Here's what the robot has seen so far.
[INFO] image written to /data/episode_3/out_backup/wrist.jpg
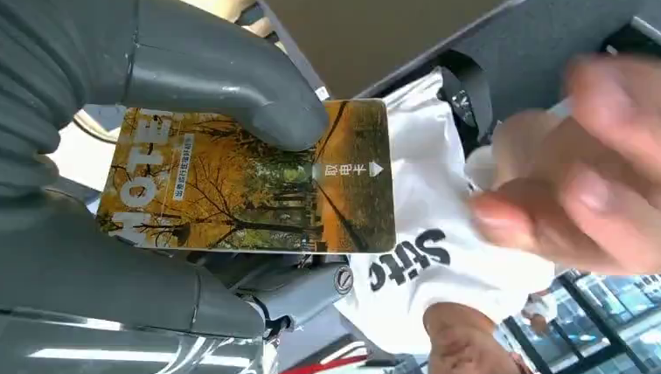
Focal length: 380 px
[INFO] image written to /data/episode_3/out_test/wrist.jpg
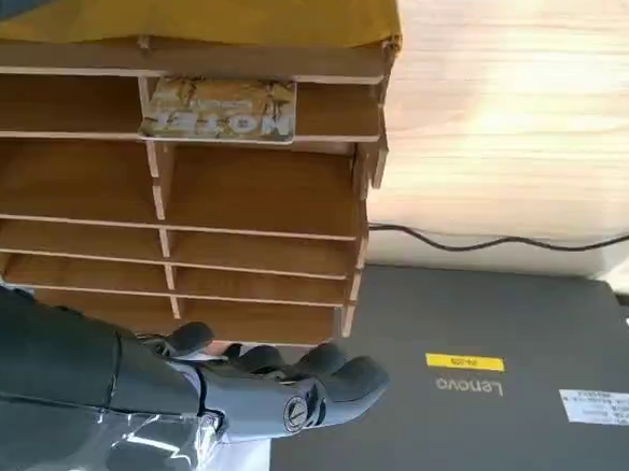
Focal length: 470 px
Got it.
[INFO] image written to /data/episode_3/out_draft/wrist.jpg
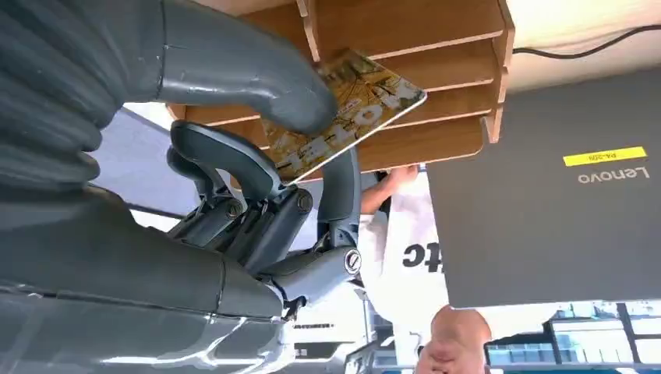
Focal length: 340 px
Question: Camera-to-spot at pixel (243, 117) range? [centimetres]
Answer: 21.6 cm

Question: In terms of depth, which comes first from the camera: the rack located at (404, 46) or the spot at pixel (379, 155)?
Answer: the rack located at (404, 46)

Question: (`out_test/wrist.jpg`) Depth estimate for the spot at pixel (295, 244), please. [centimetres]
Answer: 26.0 cm

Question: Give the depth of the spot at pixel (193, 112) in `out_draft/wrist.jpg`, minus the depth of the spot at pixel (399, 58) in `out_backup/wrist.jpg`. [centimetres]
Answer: 3.1 cm

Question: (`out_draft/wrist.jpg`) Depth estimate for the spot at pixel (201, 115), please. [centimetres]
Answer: 23.0 cm

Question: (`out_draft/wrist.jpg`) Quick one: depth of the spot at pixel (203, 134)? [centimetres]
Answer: 13.8 cm

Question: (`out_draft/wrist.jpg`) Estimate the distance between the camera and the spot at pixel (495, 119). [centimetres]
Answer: 21.6 cm

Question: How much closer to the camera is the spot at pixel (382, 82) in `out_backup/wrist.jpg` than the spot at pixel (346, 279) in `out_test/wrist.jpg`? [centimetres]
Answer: 7.0 cm

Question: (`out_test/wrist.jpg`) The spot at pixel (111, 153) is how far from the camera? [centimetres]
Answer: 25.2 cm

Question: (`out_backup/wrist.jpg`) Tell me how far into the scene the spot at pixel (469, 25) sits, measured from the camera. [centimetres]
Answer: 19.3 cm

